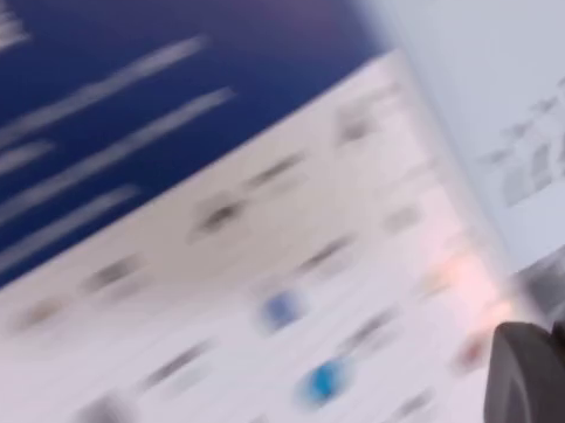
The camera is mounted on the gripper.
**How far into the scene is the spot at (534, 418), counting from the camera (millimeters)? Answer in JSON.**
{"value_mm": 89}

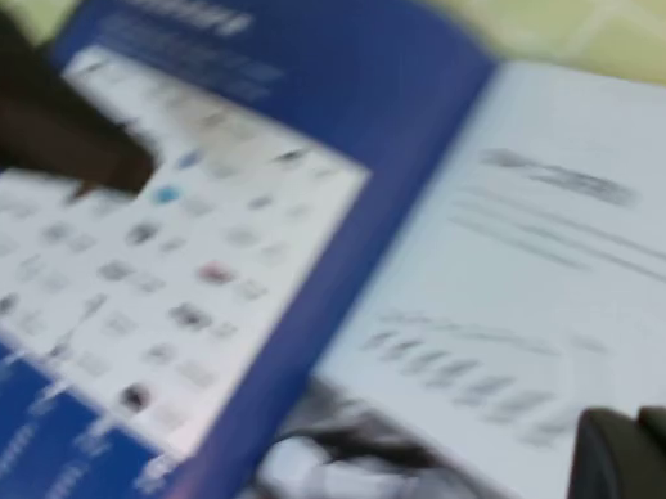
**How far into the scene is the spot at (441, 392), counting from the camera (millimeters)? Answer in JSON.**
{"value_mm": 296}

